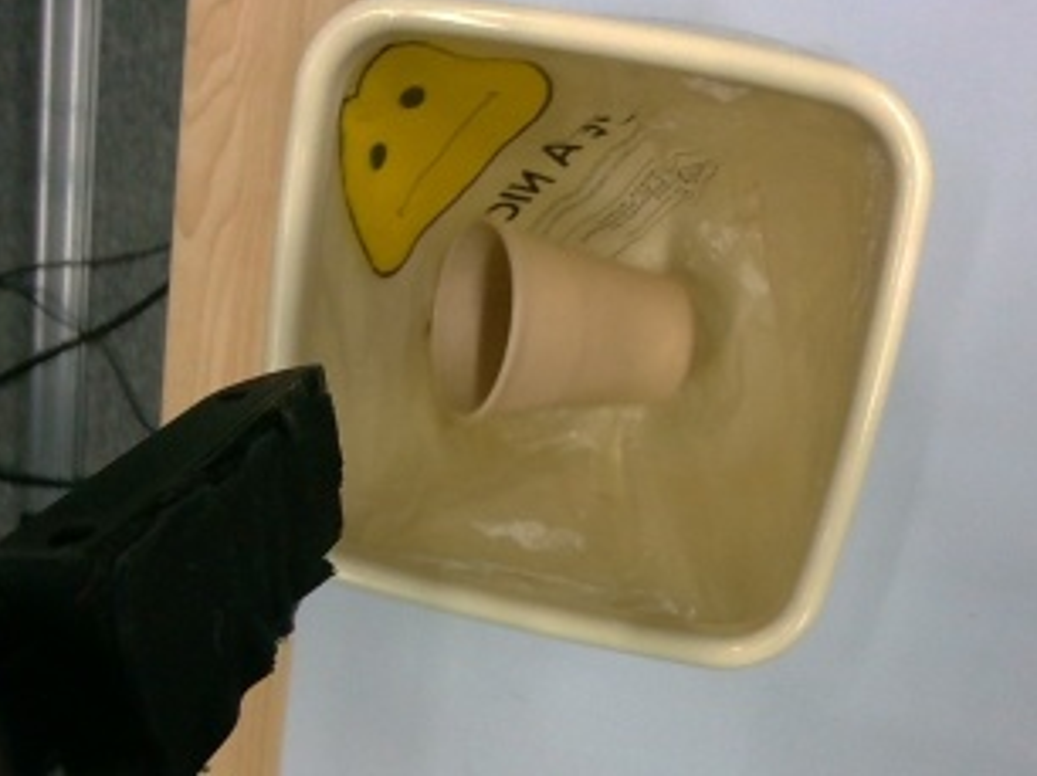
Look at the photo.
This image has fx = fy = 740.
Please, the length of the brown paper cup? I'd say 4 inches.
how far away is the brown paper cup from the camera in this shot Depth: 9 inches.
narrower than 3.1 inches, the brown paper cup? yes
